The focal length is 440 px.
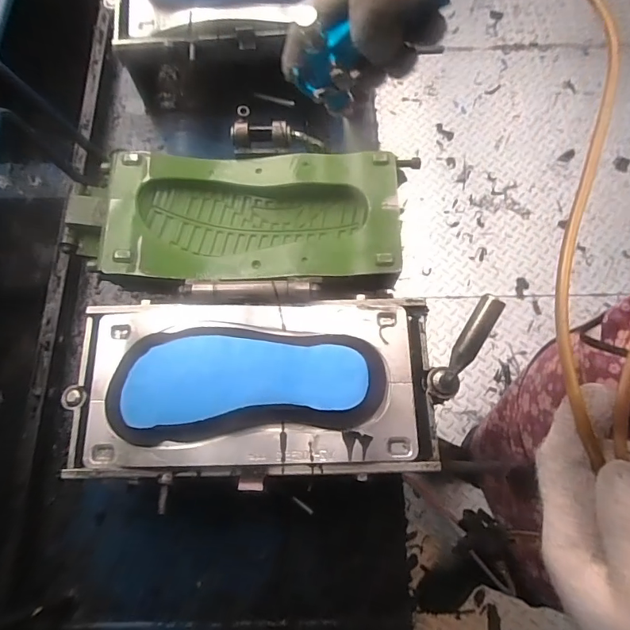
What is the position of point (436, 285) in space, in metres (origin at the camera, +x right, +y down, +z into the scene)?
(0.397, -0.097, 1.441)

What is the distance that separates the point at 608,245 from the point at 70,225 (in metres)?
1.624

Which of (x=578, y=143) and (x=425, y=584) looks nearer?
(x=425, y=584)

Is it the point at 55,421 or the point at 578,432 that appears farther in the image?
the point at 55,421

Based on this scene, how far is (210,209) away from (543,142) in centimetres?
151.7

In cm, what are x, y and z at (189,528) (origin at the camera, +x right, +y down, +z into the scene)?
(-16.6, 28.2, 58.3)

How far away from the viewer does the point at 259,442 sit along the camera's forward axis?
0.453m

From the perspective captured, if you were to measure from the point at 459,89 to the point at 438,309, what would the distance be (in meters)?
0.925

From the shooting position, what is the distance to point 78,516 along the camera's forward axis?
23.04 inches

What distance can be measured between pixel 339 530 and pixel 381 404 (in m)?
0.243

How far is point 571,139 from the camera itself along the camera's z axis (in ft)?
5.296

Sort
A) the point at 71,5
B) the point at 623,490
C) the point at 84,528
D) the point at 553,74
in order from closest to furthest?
the point at 623,490
the point at 84,528
the point at 71,5
the point at 553,74

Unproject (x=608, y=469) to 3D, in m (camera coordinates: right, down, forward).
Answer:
(0.149, 0.078, 0.223)

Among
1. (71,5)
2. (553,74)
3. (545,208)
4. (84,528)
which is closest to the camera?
(84,528)

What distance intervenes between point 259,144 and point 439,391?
1.301 feet

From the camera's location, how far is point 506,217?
152.3cm

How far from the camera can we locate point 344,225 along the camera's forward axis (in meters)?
0.582

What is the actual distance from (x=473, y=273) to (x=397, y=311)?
40.89 inches

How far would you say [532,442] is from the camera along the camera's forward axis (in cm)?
50.1

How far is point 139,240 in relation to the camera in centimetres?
52.8

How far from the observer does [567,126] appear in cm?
164.0

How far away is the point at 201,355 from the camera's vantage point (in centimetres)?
46.5

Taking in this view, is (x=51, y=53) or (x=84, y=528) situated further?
(x=51, y=53)
